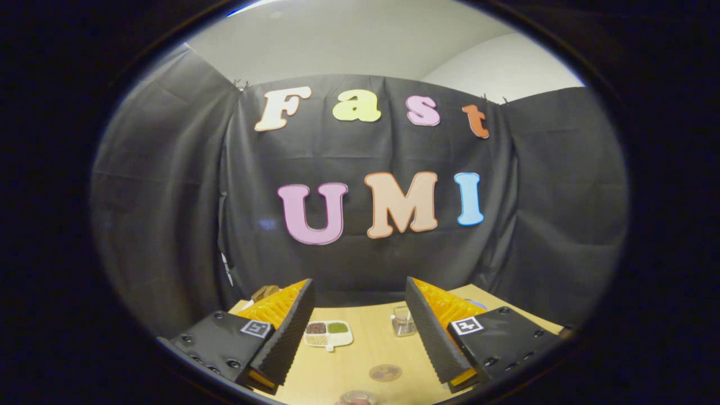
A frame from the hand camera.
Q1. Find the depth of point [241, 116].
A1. The range from the camera to point [241, 116] is 0.655 m.

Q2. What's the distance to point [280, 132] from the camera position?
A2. The distance between the camera and point [280, 132] comes out to 0.703 m.

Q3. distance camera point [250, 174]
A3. Point [250, 174] sits 0.672 m from the camera.

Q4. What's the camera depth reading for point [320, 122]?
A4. From where the picture was taken, point [320, 122] is about 0.732 m away.

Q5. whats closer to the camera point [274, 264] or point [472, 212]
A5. Between point [274, 264] and point [472, 212], the one closer to the camera is point [274, 264].

